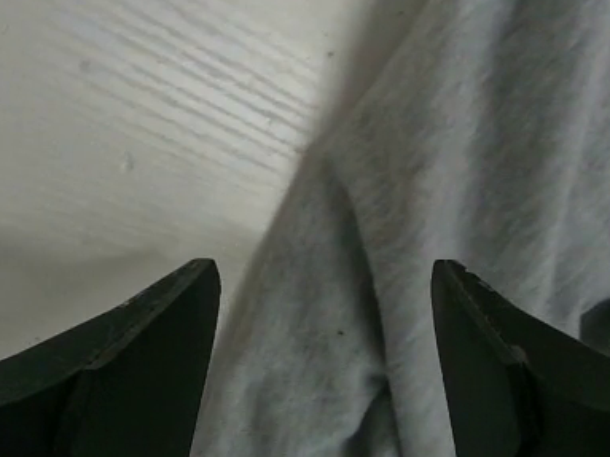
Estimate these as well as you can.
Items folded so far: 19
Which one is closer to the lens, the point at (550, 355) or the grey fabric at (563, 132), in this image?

point at (550, 355)

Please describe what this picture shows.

The picture shows a grey piece of fabric with folds lying on a pale, wood-like surface, with two dark gripper fingers visible at the lower edge.

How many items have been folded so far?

So far, 19 items have been folded.

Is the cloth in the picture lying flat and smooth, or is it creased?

The cloth is creased, with visible folds.

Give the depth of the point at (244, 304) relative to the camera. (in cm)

18.0

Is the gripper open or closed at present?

It is open.

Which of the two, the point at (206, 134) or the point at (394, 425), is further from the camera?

point at (394, 425)

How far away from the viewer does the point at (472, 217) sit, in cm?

19.9

